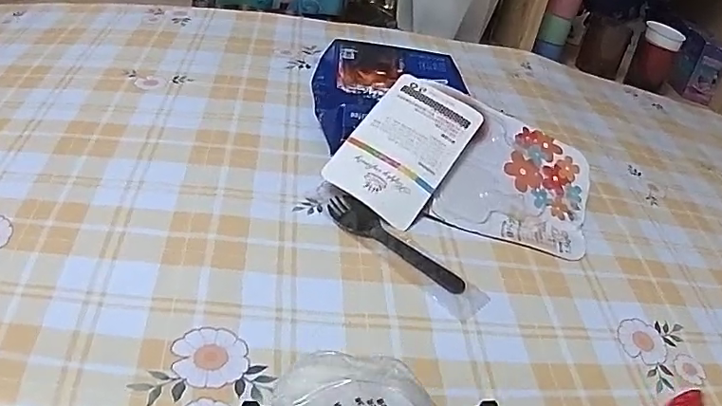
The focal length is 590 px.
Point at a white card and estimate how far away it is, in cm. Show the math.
Position in the image: (409, 140)
Edges: (365, 118), (444, 176)
Span in the image = sqrt((444 - 365)^2 + (176 - 118)^2) = 98 px
Physical span: about 6.8 cm
Distance from the camera = focal length * physical span / span in the image = 590 * 6.8 / 98 = 40.9 cm
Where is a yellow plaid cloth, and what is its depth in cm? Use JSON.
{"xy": [19, 273], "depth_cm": 28.9}
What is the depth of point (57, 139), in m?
0.39
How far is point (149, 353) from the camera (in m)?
0.27
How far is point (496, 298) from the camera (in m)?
0.35
